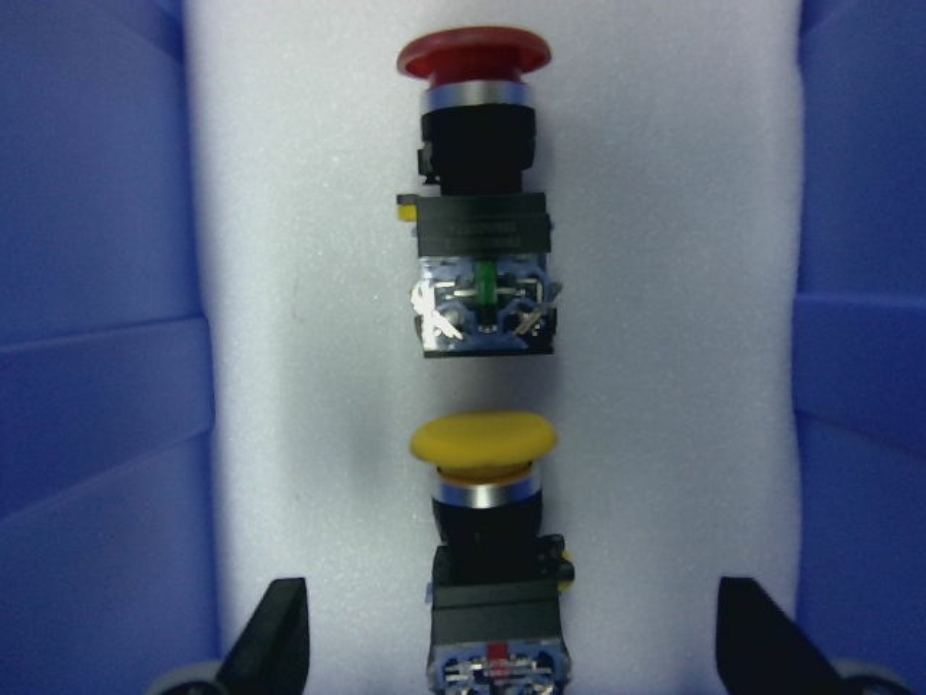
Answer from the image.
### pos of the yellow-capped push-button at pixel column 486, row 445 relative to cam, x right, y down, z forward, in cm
(0.5, 2.4, 16.7)

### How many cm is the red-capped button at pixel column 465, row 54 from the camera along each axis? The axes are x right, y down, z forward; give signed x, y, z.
(0.0, -6.9, 15.6)

